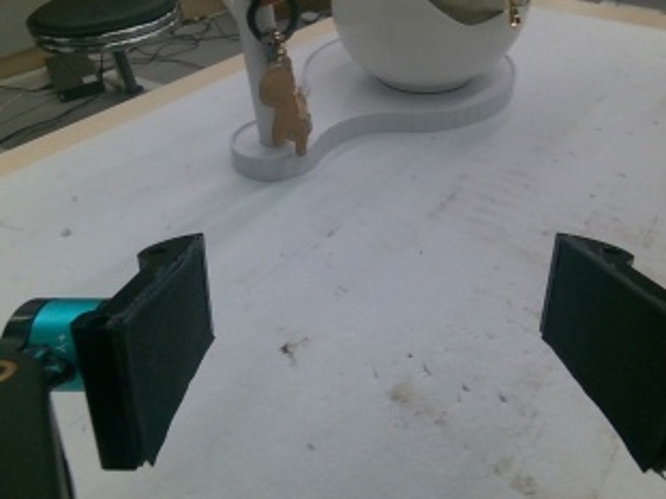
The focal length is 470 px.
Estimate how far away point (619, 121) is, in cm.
32.5
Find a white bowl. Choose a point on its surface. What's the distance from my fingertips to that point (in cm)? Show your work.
Where the fingertips would meet: pixel (376, 287), depth ~ 11.4 cm
White bowl: pixel (425, 52), depth ~ 29.2 cm
Ahead = object depth - fingertip depth = 29.2 - 11.4 = 17.8 cm
Right of the fingertips ~ 4.6 cm
Down from the fingertips ~ -13.6 cm
Straight-line distance = sqrt(ahead**2 + right**2 + down**2) = sqrt(17.8**2 + 4.6**2 + (-13.6)**2) = 22.9 cm
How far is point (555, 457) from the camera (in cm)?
16.0
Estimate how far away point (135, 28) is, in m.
0.929
